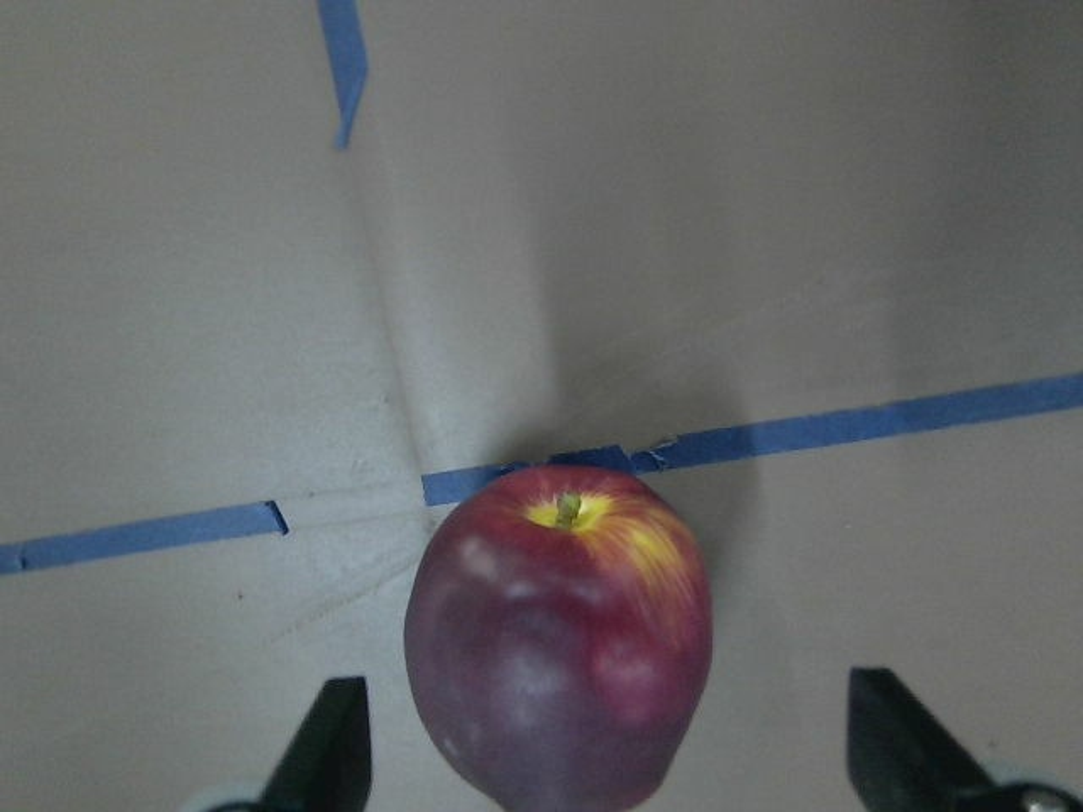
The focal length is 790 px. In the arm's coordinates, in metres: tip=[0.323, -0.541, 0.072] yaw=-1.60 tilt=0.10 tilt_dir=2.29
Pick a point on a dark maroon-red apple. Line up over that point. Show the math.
Dark maroon-red apple: pixel (559, 613)
Where the gripper would land: (602, 668)
Offset right in the picture ≈ -0.009 m
Offset up in the picture ≈ 0.011 m
Picture right, in the arm's axes = (cos(yaw), sin(yaw)) = (cos(-1.60), sin(-1.60)) = (-0.029, -1.000)
Picture up, in the arm's axes = (-sin(yaw), cos(yaw)) = (1.000, -0.029)
Move = offset right × picture right + offset up × picture up = -0.009 × (-0.029, -1.000) + 0.011 × (1.000, -0.029) = (0.011, 0.009) m
Target = tip + move = (0.323, -0.541) + (0.011, 0.009) = (0.334, -0.532) m
Distance to move = √(0.011² + 0.009²) = 0.014 m
Lined up before the move (within 0.02 m)? 0.014 < 0.02, so yes
